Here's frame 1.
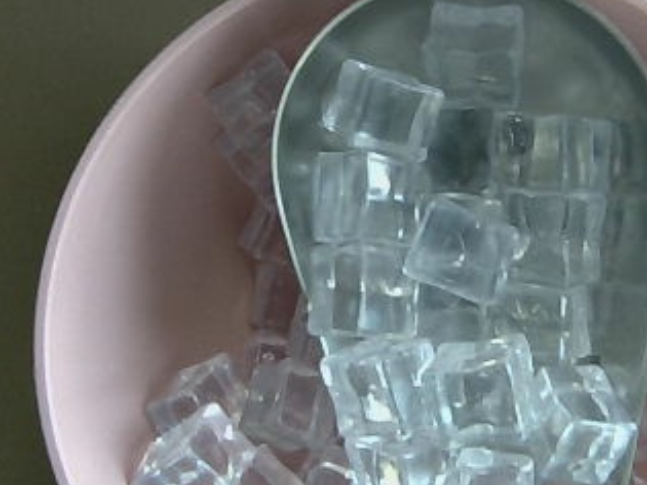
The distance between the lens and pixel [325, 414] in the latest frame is 27 centimetres.
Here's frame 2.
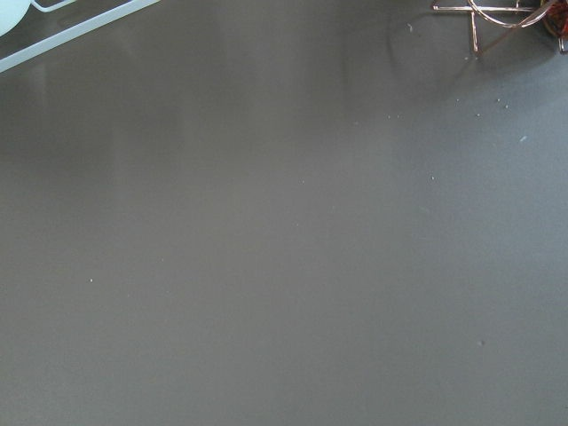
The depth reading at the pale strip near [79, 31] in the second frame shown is 36 centimetres.
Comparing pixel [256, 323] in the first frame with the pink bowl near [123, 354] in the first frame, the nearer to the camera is the pink bowl near [123, 354] in the first frame.
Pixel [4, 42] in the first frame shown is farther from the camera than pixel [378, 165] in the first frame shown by 10 centimetres.
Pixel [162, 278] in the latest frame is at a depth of 36 centimetres.
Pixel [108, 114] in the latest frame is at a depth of 36 centimetres.
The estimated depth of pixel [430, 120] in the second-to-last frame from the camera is 24 centimetres.
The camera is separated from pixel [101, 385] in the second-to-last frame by 26 centimetres.
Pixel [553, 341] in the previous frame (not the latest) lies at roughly 24 centimetres from the camera.
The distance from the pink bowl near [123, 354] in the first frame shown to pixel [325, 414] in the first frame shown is 6 centimetres.
